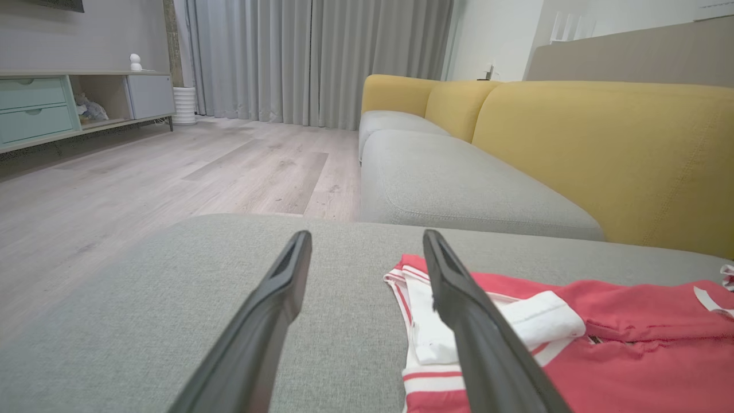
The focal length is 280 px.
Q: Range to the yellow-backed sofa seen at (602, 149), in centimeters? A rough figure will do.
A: About 73 centimeters.
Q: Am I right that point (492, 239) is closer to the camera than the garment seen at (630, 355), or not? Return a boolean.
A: False
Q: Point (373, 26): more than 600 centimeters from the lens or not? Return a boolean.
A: False
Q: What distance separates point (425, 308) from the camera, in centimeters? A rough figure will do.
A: 24 centimeters from the camera.
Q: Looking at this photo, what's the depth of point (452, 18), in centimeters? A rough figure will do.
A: That's 309 centimeters.
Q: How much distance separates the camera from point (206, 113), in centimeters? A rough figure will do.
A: It's about 340 centimeters away.
